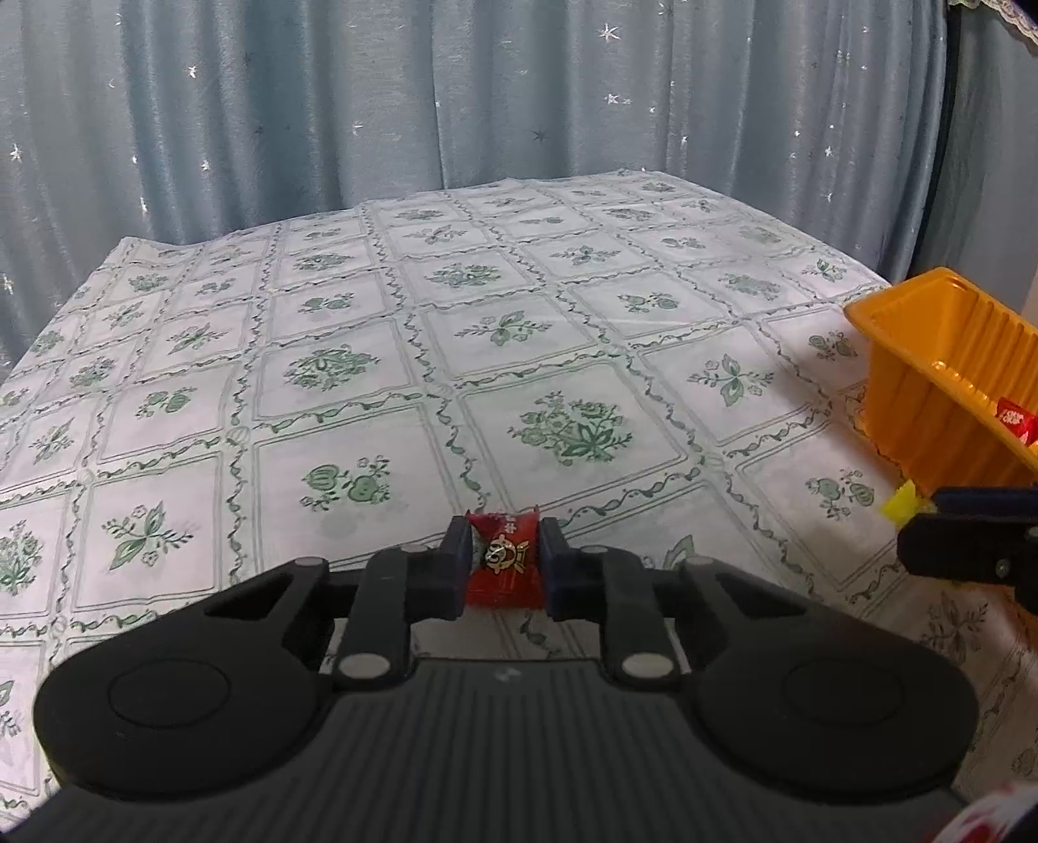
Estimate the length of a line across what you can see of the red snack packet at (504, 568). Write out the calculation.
Real span ≈ 2.9 cm
Opposite edges: (504, 514), (504, 607)
Span in pixels = 607 - 514 = 93 px
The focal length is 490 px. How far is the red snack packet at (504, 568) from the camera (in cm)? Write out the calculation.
Distance = focal length · real span / span in pixels = 490 · 2.9 / 93 = 15.3 cm
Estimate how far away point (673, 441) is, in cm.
21.2
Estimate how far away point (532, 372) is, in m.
0.251
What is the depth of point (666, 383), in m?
0.243
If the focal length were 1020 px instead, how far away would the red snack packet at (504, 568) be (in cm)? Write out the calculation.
Distance = focal length · real span / span in pixels = 1020 · 2.9 / 93 = 31.8 cm
